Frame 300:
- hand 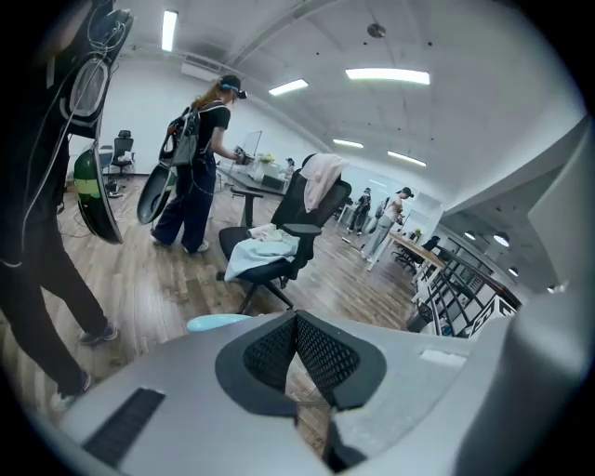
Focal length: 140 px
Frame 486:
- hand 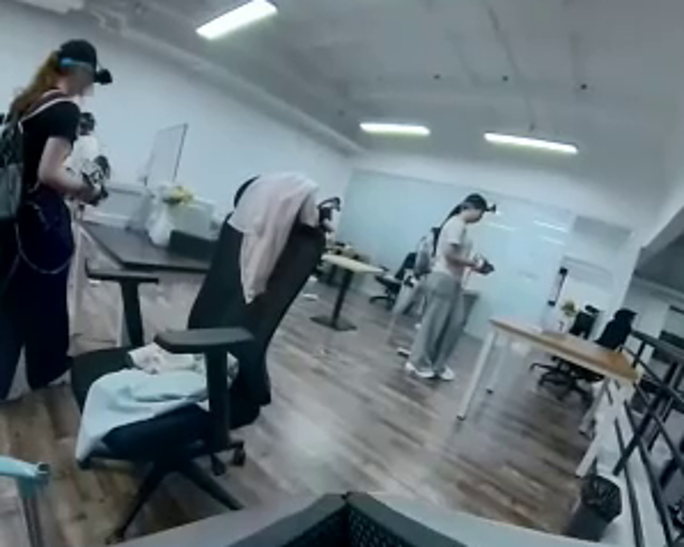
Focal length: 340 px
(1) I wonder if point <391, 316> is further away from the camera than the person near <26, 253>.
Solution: Yes
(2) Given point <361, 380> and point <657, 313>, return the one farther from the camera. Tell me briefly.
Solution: Point <657, 313>, I'd say.
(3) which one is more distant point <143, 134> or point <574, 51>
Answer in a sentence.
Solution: Point <143, 134> is farther.
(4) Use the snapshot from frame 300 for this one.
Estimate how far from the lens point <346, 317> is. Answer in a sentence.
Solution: It's about 1.19 m away.
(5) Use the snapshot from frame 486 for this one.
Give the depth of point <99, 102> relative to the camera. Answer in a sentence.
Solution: It's about 3.76 m away.
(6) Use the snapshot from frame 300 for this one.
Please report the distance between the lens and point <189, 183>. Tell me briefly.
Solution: Approximately 0.93 m.
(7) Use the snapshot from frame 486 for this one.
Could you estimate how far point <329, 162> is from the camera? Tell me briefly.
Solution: 6.57 m.
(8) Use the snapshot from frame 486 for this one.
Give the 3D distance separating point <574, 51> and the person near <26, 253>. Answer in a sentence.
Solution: I get 5.04 m.
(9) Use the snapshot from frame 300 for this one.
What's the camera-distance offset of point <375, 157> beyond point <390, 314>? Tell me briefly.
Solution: Just about 3.16 m.
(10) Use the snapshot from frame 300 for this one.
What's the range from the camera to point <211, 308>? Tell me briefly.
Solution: Maybe 0.84 m.
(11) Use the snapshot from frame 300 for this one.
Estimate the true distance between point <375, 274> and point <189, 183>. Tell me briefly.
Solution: Straight line: 2.79 m.
